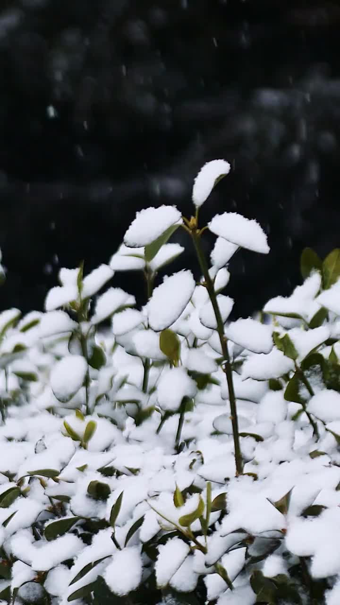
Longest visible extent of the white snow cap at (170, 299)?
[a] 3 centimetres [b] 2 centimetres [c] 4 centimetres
[c]
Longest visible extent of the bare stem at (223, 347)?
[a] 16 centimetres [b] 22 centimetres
[a]
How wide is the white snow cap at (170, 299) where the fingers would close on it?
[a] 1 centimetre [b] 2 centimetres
[b]
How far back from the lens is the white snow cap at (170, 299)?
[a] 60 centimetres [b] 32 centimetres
[a]
